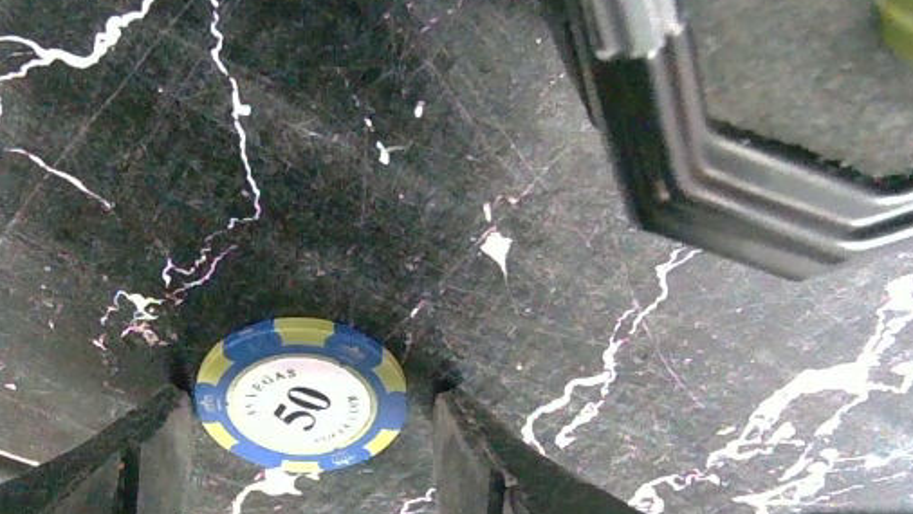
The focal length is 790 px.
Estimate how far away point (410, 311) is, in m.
0.14
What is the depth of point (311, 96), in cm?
10.8
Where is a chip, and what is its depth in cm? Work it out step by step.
Position in the image: (300, 403)
Opposite edges: (195, 395), (406, 395)
Span in the image = 406 − 195 = 211 px
True span ≈ 4.0 cm
Distance from the camera = focal length × true span ÷ span in the image = 790 × 4.0 ÷ 211 = 15.0 cm
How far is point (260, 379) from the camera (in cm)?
14.3
